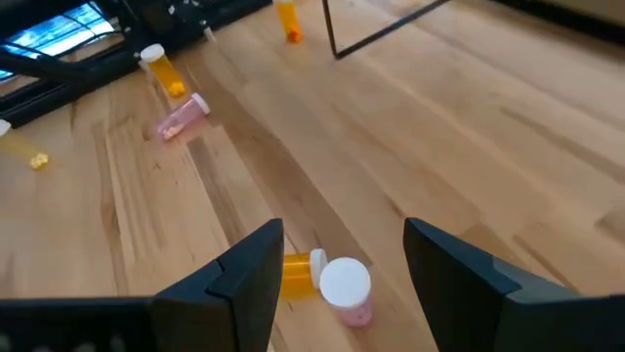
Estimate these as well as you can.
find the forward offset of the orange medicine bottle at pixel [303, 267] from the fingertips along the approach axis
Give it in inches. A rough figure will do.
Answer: Approximately 4 in.
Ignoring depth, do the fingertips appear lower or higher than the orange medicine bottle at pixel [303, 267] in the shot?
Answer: In the shot, the fingertips appear higher than the orange medicine bottle at pixel [303, 267].
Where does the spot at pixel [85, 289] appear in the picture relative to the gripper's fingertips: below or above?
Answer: In the picture, the spot at pixel [85, 289] is below the gripper's fingertips.
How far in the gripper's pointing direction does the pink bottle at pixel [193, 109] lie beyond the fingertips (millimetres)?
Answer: Looks like 272 mm.
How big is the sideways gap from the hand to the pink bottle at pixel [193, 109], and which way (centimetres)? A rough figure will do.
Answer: For the pink bottle at pixel [193, 109]: 16 cm left.
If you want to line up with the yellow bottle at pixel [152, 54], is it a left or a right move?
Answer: Left!
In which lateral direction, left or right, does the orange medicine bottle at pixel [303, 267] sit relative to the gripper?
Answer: The orange medicine bottle at pixel [303, 267]? left.
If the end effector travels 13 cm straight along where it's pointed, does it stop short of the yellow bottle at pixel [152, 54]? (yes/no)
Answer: yes
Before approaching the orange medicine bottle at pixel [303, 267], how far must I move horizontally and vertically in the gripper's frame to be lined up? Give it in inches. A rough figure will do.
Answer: The sideways and vertical offset from the gripper's axis to the orange medicine bottle at pixel [303, 267] is 1 in left and 3 in down.
